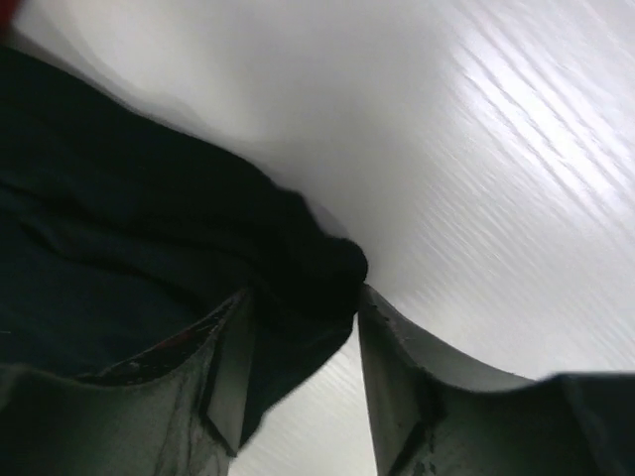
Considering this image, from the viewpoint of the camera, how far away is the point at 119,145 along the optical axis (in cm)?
13.9

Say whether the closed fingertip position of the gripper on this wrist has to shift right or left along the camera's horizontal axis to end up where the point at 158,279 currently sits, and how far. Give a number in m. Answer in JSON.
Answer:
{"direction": "left", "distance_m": 0.059}

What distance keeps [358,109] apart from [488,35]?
4.2 centimetres

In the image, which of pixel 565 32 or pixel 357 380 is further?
pixel 357 380

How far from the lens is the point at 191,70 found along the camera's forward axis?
5.19 inches

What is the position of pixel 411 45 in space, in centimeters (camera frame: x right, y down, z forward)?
(2.8, -5.9, 11.5)

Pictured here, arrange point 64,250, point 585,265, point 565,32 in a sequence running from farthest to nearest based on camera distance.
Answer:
1. point 64,250
2. point 585,265
3. point 565,32

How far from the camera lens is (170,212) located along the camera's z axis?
143 mm

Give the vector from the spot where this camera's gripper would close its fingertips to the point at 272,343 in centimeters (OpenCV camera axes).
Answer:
(-1.4, 1.9, 0.2)

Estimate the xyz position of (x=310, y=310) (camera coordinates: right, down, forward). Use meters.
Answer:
(-0.003, 0.026, 0.148)

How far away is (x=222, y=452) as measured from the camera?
9.3 centimetres

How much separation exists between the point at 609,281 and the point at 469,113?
7.3 cm

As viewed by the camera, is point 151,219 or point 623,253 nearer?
point 623,253

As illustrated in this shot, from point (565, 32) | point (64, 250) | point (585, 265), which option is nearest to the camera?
point (565, 32)

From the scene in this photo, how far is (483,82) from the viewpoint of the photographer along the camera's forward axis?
0.376ft

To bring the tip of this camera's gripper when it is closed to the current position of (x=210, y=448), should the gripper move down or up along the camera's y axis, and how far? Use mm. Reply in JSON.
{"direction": "down", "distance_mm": 24}

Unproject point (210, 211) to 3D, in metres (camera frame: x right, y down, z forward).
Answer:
(-0.039, -0.011, 0.142)

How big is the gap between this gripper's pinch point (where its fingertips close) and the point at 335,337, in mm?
21

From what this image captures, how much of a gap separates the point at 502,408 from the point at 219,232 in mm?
117

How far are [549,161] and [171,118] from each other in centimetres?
12.7

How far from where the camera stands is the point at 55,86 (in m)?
0.136

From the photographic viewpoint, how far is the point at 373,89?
0.122m

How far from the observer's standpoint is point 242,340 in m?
0.117

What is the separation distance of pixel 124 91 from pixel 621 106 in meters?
0.160

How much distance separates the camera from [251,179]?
0.138m

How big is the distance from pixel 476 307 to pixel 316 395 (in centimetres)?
7.9
